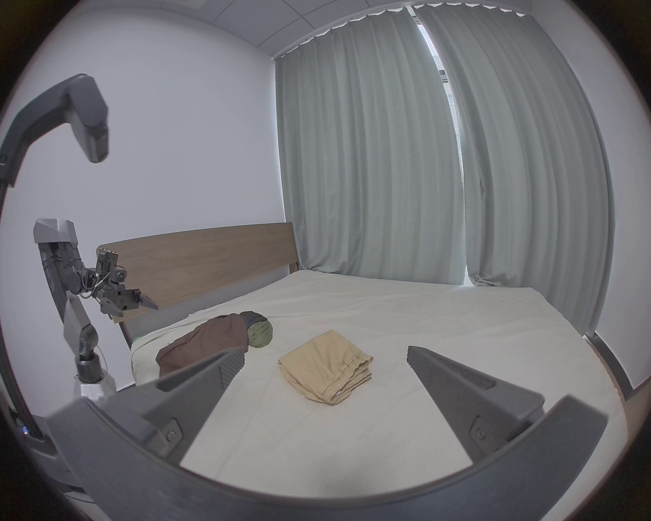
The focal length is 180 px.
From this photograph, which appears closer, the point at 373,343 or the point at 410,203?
the point at 373,343

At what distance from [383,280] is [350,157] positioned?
983mm

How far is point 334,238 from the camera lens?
1.508 m

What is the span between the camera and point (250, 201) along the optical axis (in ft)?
4.361

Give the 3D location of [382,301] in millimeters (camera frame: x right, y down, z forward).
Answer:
(326, 222, 943)

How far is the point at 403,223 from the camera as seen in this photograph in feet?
3.860

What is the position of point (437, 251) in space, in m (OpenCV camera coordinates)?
(0.784, -0.074, 1.098)

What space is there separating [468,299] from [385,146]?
1146 millimetres

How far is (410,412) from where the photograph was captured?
1.037ft

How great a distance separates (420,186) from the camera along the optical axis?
3.432ft

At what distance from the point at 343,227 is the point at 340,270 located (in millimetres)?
376

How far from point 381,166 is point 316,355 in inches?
48.92

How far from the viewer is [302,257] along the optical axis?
1.697 meters

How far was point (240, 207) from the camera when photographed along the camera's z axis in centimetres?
125.4

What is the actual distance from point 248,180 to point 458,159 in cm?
155.7

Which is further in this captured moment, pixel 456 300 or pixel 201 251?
pixel 201 251

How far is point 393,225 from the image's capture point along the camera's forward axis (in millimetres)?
1211

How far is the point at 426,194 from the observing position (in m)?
1.035

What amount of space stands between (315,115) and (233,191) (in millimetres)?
998

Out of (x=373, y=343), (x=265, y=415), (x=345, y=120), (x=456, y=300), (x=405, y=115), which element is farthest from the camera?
(x=345, y=120)

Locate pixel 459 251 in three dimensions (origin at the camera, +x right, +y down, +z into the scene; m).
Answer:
(0.906, -0.069, 1.006)

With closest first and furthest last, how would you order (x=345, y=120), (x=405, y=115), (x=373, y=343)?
(x=373, y=343) < (x=405, y=115) < (x=345, y=120)

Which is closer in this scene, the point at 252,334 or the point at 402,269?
the point at 252,334
